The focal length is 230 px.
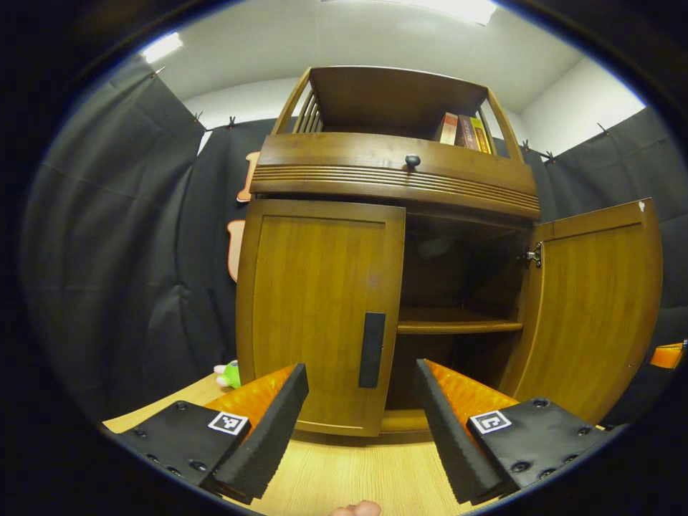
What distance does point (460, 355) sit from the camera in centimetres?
59.8

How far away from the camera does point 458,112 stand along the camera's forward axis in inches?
23.09

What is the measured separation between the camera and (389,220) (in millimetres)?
366

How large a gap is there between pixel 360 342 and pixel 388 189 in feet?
0.953

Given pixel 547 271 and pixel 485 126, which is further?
pixel 485 126

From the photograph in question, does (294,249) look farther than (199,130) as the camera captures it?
No

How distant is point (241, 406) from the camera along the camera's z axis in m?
0.081

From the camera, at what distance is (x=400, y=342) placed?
0.691 meters

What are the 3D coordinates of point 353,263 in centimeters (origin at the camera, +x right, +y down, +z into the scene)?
(1.5, 1.0, 36.5)

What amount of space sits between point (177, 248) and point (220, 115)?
98.6 cm

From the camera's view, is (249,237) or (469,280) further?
(469,280)

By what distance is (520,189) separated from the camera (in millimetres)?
336

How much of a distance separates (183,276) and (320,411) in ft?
2.818

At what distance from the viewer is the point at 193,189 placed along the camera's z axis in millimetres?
878

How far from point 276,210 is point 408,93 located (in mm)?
648

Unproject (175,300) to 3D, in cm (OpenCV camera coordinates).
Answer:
(-74.1, 20.3, 79.1)

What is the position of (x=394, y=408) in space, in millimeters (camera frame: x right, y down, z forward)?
(118, 424, 442)

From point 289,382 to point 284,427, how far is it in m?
0.036

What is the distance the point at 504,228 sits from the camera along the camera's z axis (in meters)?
0.368

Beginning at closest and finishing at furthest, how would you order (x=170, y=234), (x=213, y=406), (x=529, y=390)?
(x=213, y=406)
(x=529, y=390)
(x=170, y=234)

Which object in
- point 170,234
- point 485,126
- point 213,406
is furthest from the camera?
point 170,234

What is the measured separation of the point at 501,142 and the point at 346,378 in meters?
1.319

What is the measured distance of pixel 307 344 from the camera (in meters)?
0.360
